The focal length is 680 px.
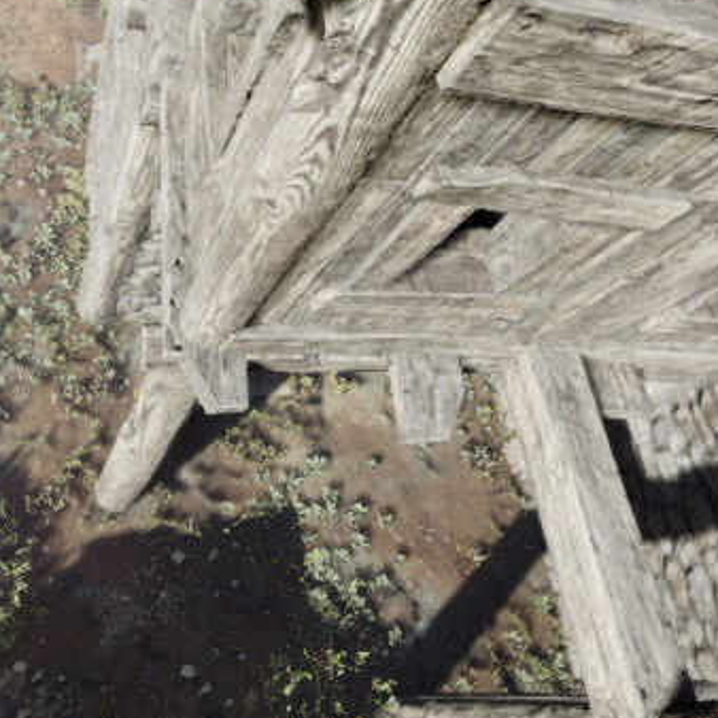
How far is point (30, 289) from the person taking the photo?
8.47 m

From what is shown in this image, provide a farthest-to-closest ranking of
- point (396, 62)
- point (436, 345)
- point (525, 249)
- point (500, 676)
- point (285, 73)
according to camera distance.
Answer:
1. point (500, 676)
2. point (436, 345)
3. point (525, 249)
4. point (285, 73)
5. point (396, 62)

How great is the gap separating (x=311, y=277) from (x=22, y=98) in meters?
8.72

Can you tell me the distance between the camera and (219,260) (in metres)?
3.42

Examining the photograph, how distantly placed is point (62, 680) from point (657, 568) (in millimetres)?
5716

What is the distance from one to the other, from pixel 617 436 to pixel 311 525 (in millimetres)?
3405

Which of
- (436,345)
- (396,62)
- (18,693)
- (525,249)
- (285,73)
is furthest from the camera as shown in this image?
(18,693)

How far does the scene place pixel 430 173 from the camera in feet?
9.10

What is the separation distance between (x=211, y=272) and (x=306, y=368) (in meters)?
1.25

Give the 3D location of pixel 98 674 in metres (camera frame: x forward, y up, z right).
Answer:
(7.00, -2.96, -2.54)

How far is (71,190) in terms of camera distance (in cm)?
907

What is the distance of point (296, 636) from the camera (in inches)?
295

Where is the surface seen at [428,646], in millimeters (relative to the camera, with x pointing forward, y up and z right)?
(7881, -2921, 682)

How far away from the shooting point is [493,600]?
827 centimetres

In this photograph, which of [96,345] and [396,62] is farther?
[96,345]

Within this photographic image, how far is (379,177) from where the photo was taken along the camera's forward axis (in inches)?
108

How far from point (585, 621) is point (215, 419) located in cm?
487

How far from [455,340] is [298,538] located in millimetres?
4087

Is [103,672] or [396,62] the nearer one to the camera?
[396,62]

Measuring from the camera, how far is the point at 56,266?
8.58 m

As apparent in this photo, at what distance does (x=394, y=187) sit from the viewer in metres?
2.86

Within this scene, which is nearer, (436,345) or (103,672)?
(436,345)

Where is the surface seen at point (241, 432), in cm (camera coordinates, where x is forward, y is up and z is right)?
(833, -81, -144)
